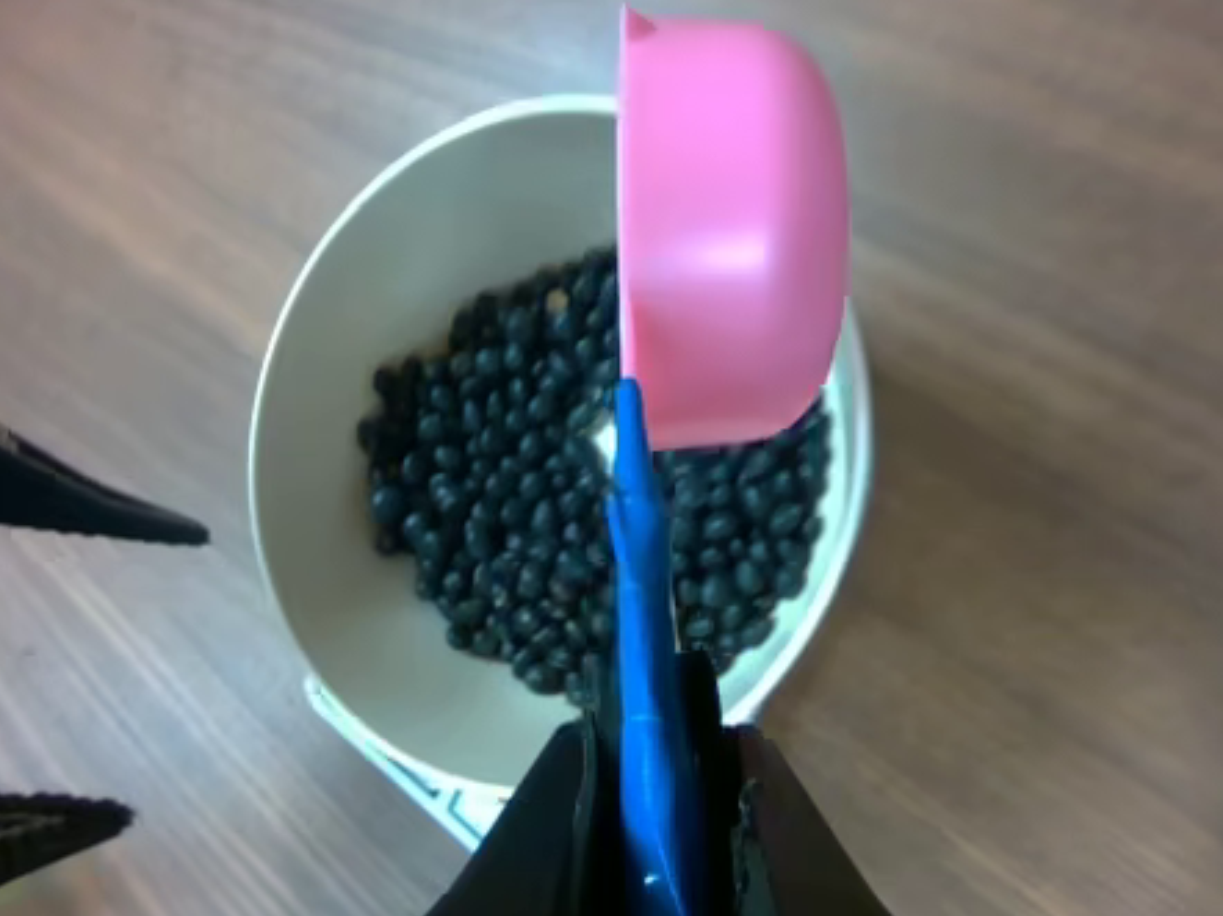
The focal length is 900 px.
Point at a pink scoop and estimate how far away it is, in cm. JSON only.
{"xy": [734, 159], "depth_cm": 12.8}
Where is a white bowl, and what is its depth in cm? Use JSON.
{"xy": [488, 206], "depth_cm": 25.7}
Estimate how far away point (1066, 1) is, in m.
0.278
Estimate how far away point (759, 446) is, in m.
0.242
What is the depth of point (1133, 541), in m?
0.253
